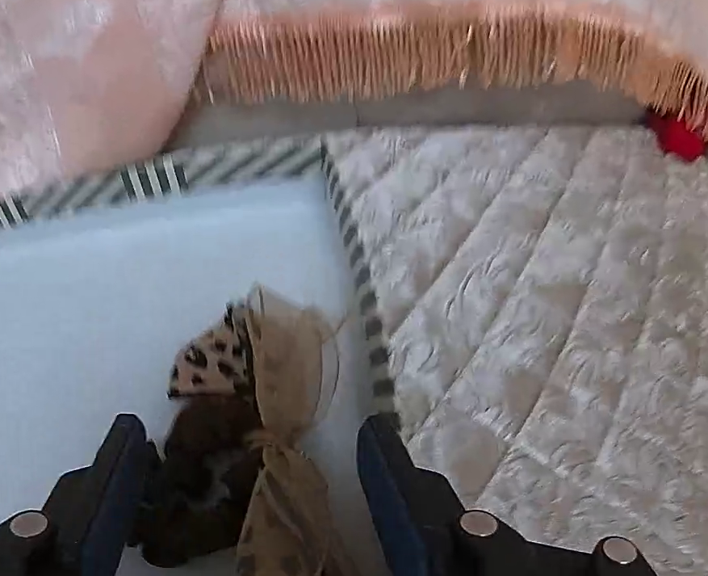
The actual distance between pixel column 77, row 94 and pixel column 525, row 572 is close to 343 millimetres.
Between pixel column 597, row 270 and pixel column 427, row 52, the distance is 163 millimetres.
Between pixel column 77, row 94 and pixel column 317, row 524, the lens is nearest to pixel column 317, row 524.
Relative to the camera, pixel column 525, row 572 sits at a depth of 67 millimetres.
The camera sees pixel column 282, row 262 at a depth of 243 millimetres.
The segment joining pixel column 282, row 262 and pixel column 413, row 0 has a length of 177 millimetres.
